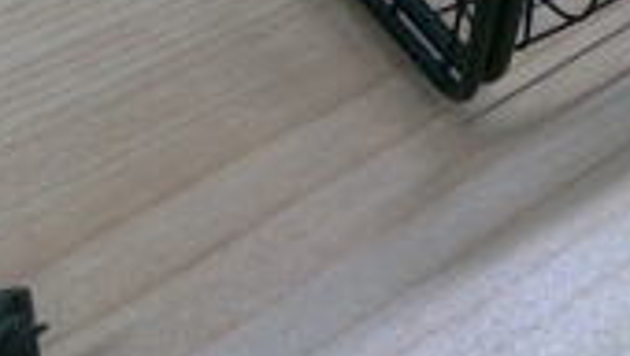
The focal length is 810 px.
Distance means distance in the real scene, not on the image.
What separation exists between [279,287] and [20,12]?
0.216ft

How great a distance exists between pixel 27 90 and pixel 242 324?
5.2cm

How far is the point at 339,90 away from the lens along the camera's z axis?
0.409 ft

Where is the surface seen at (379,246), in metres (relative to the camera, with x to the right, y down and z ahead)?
(0.009, 0.010, 0.110)

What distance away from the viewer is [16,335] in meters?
0.077

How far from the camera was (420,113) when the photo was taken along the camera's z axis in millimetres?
122

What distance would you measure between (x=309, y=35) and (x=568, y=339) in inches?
2.45

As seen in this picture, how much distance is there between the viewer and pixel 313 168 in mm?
117

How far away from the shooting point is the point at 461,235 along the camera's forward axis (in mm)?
110

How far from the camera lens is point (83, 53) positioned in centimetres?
13.0

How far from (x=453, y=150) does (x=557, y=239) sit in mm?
20

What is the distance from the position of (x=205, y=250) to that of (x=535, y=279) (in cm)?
4.5

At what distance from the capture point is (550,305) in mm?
104

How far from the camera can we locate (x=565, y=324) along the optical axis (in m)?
0.102

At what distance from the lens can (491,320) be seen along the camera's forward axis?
103mm

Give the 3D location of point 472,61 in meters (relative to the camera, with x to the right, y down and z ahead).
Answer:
(0.020, -0.015, 0.105)

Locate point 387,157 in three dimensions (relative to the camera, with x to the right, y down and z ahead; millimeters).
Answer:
(11, -3, 118)
